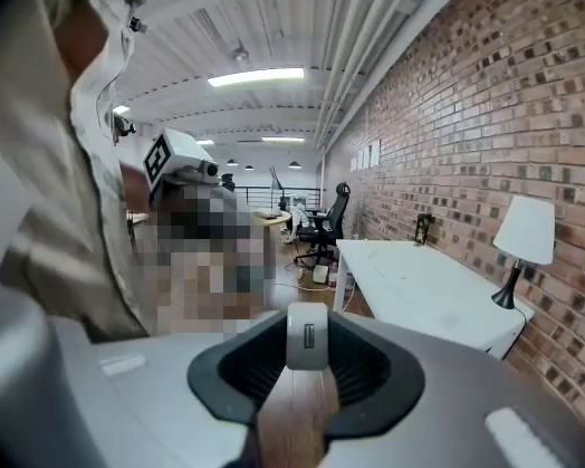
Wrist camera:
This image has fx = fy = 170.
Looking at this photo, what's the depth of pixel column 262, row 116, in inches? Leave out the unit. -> 147.6
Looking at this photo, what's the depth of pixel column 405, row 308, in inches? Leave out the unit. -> 15.1
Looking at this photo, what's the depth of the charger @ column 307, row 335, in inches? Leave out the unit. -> 3.8
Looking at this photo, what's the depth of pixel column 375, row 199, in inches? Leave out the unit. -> 64.7
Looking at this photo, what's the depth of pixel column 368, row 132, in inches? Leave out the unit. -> 69.6
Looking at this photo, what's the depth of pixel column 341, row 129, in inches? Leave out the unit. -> 124.1
